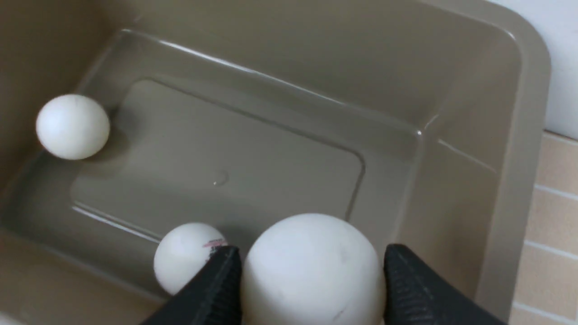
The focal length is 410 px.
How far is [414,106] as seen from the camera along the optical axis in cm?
27.6

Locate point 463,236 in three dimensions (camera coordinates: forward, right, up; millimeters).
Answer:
(186, 75, -30)

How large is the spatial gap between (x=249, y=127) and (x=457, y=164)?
0.135 metres

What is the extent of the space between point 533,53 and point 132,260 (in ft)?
0.799

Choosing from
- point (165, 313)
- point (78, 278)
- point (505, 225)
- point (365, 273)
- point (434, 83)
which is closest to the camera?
point (165, 313)

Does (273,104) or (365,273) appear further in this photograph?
(273,104)

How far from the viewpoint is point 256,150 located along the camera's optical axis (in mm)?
274

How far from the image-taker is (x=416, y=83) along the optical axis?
262mm

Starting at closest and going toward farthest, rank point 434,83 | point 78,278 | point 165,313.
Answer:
point 165,313
point 78,278
point 434,83

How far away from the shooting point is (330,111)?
0.287 m

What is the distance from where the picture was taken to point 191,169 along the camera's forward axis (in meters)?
0.267

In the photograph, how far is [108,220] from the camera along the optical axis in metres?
0.252

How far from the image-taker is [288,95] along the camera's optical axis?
29.1 centimetres

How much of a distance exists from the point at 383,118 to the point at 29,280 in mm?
228

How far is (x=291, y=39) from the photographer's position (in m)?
0.270

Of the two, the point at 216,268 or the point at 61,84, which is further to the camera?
the point at 61,84

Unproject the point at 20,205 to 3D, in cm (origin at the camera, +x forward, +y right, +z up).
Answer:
(25.4, -17.1, -2.2)

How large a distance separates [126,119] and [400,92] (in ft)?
0.611

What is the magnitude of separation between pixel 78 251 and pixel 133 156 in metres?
0.066

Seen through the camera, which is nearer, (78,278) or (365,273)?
(365,273)

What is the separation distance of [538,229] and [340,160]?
132 millimetres

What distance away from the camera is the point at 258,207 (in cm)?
25.9

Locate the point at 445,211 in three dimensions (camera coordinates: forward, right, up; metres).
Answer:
(0.214, 0.077, -0.022)
